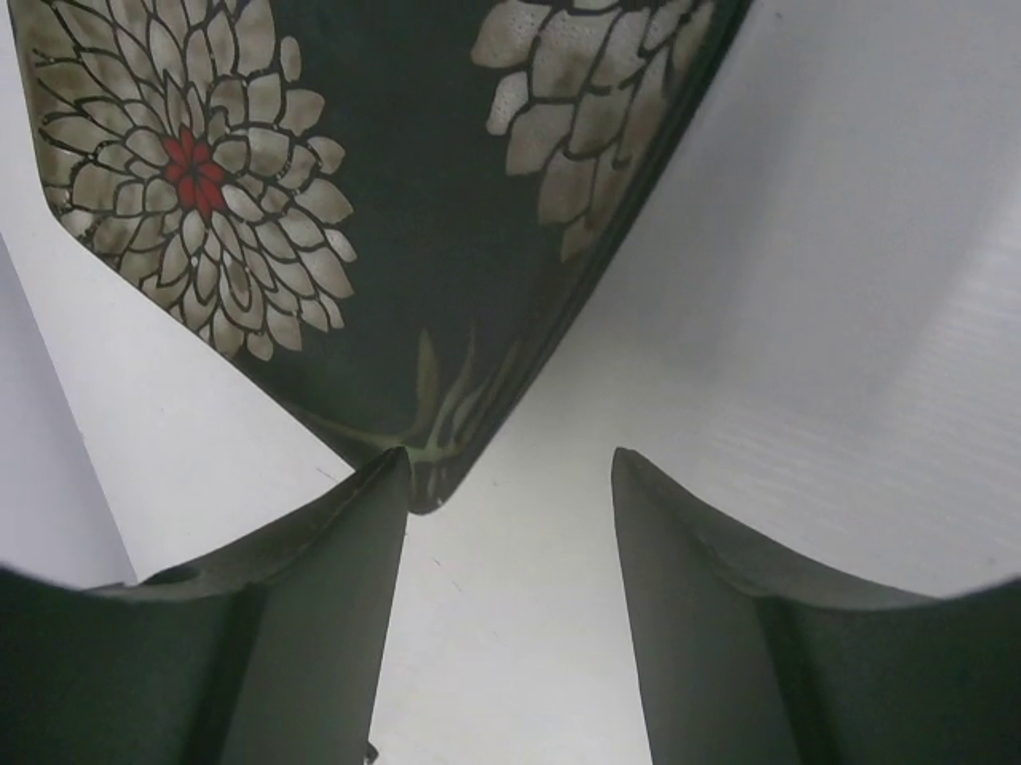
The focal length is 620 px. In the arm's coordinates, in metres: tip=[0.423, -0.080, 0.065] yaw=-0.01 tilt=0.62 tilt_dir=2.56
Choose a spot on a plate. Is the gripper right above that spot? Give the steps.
Plate: pixel (399, 207)
Going straight down, the gripper lands at: (597, 368)
Offset right in the image ≈ -0.054 m
Offset up in the image ≈ 0.046 m
Image right, in the arm's axes = (cos(yaw), sin(yaw)) = (cos(-0.01), sin(-0.01)) = (1.000, -0.010)
Image up, in the arm's axes = (-sin(yaw), cos(yaw)) = (0.010, 1.000)
Move = offset right × image right + offset up × image up = -0.054 × (1.000, -0.010) + 0.046 × (0.010, 1.000) = (-0.054, 0.047) m
Target = tip + move = (0.423, -0.080) + (-0.054, 0.047) = (0.369, -0.033) m
Distance to move = √((-0.054)² + 0.047²) = 0.072 m
Lined up (within 0.02 m)? 0.072 ≥ 0.02, so no
